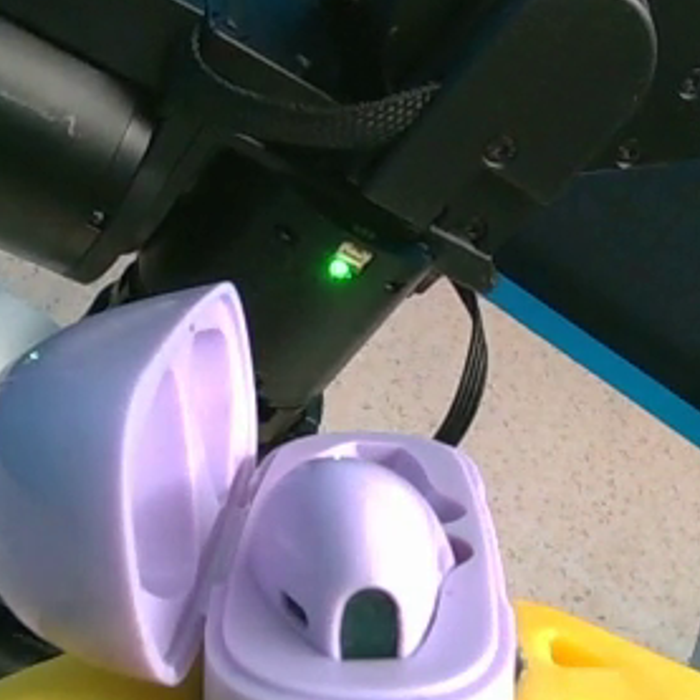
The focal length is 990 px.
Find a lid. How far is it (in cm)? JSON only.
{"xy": [112, 443], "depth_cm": 6.0}
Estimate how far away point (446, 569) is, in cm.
6.7
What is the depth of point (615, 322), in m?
0.79
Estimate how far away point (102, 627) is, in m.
0.06
